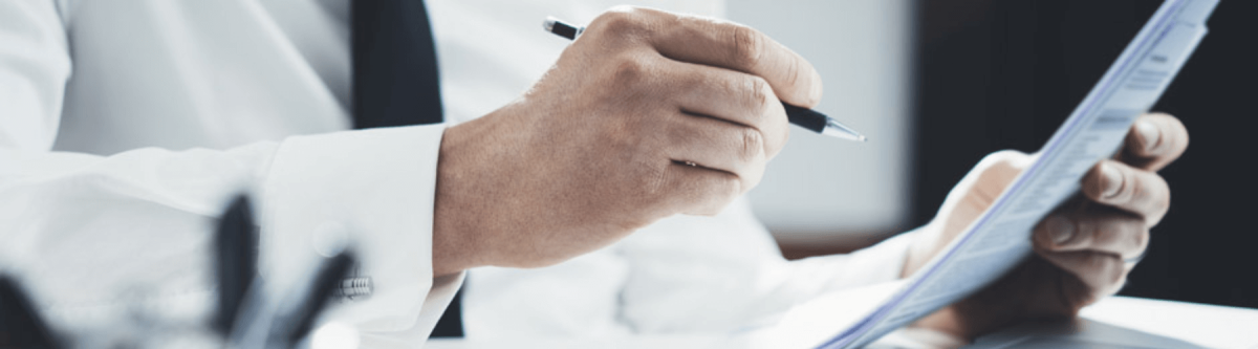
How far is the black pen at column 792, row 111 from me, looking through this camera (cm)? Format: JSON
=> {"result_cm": 31.6}
